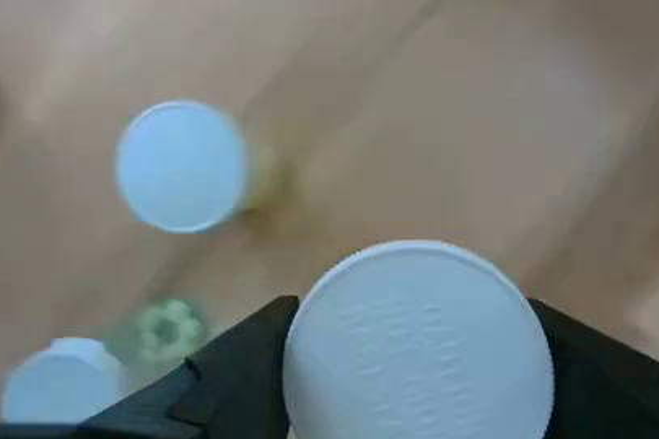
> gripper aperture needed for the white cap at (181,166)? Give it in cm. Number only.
2.7
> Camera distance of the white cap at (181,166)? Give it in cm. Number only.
10.5
